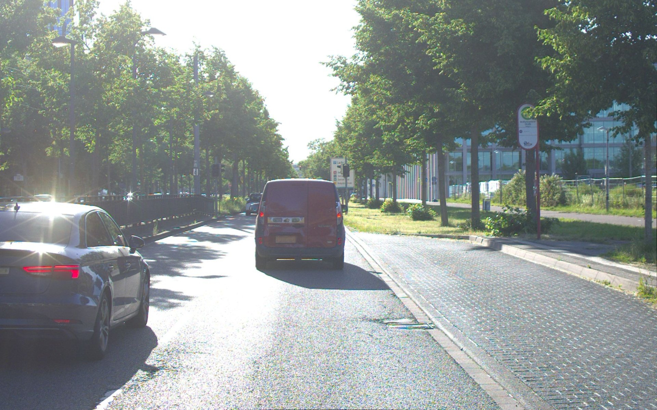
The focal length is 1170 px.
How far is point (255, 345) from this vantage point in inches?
461

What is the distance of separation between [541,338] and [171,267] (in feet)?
38.9

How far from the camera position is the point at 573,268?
816 inches

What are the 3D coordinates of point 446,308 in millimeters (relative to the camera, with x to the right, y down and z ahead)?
(1587, 1419, 15518)

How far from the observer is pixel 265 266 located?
22.9 metres

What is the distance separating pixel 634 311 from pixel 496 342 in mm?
3009

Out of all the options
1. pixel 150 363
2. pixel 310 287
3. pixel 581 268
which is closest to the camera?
pixel 150 363

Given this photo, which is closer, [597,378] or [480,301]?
[597,378]

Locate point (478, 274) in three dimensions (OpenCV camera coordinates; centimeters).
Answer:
(269, 129, 2073)

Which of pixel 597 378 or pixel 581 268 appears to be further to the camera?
pixel 581 268

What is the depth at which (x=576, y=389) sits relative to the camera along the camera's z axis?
901cm

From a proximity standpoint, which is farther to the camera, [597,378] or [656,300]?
[656,300]

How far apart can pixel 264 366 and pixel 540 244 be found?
17.1 metres

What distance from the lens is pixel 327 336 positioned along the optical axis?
1252cm

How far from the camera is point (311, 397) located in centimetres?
878

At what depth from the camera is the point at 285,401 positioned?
854 cm

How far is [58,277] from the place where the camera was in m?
9.26

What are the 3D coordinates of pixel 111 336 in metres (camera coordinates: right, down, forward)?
(-1.95, 1.22, 10.65)

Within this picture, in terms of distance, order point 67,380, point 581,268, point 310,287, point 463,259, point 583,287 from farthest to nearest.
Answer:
point 463,259
point 581,268
point 310,287
point 583,287
point 67,380

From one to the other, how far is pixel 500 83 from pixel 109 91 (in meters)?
10.1

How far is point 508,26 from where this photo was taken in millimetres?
29611

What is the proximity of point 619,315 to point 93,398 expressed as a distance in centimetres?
731

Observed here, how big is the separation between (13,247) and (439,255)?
692 inches
